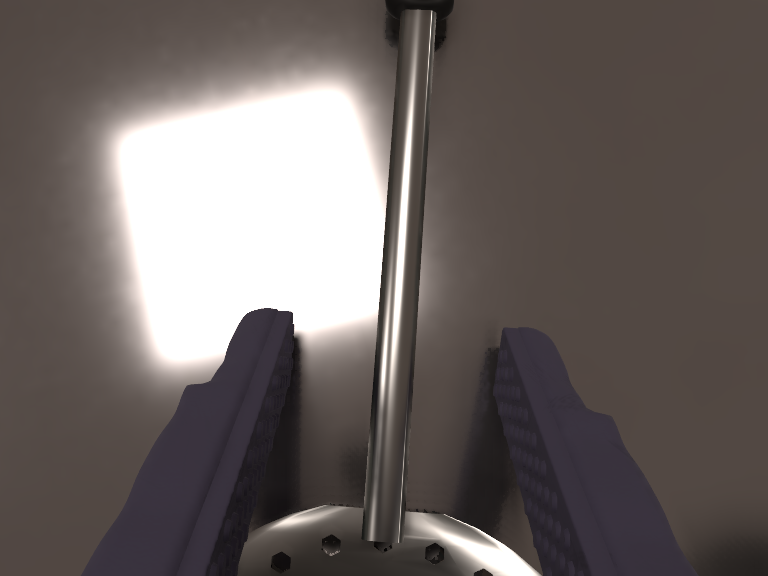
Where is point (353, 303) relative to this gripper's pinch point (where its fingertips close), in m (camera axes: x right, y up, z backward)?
(-0.010, 0.011, -0.010)

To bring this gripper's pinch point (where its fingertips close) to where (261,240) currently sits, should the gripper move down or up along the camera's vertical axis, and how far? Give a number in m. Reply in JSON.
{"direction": "up", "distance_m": 0.026}

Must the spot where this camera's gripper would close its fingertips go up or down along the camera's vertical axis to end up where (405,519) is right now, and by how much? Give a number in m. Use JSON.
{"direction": "down", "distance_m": 0.036}

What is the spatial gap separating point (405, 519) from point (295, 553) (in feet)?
0.08

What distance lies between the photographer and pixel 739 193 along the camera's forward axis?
0.616 ft

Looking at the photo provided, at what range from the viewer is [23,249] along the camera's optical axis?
0.18m

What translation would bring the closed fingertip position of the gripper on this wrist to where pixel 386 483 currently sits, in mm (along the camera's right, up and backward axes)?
(-2, -28, 10)

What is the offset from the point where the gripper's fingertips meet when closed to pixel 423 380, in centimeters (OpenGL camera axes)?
(0.7, -0.7, -0.6)

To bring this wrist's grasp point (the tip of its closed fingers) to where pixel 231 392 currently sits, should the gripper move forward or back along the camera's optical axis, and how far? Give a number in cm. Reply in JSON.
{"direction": "back", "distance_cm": 4.2}

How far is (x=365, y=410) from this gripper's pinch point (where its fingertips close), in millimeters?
16

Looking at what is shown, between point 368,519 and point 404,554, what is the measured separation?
0.01m

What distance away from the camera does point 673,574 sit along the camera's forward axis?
3.61 inches

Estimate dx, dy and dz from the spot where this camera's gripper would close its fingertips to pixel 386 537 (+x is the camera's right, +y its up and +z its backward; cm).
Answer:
(-0.2, -3.8, 1.2)

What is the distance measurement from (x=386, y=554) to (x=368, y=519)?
0.01 m

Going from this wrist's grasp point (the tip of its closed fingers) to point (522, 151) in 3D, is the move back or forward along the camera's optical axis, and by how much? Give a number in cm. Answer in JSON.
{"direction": "forward", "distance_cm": 2.1}

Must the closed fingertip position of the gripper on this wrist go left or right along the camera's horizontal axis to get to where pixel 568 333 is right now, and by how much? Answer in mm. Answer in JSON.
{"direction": "right", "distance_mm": 42}

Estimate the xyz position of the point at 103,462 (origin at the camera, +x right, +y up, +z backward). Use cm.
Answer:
(-6.4, -4.0, -16.7)

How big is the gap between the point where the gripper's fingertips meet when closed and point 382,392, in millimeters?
10

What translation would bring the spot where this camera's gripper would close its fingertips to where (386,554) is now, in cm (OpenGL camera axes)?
(-0.2, -4.4, 0.7)

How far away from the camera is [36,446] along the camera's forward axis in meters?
0.17
